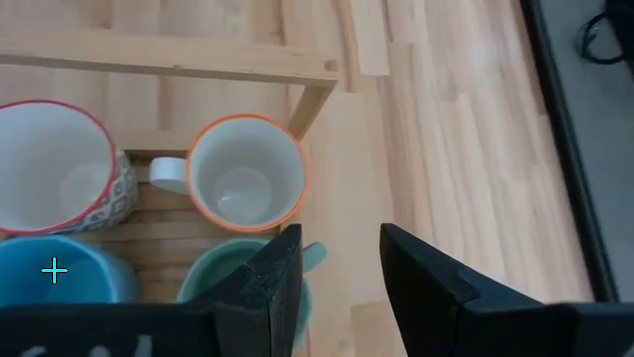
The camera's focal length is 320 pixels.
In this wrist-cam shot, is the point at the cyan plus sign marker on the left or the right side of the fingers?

Left.

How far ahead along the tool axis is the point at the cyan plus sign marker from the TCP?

12.0 centimeters along the approach axis.

